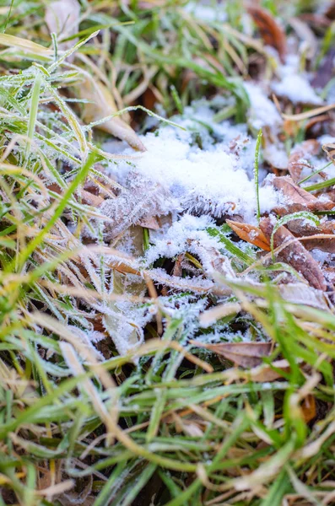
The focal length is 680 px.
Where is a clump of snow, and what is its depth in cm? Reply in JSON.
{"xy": [202, 168], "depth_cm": 44.5}
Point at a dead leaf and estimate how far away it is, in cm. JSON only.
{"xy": [240, 352], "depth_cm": 37.7}
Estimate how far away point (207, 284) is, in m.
0.406
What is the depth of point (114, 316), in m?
0.397
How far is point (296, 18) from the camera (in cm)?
63.0
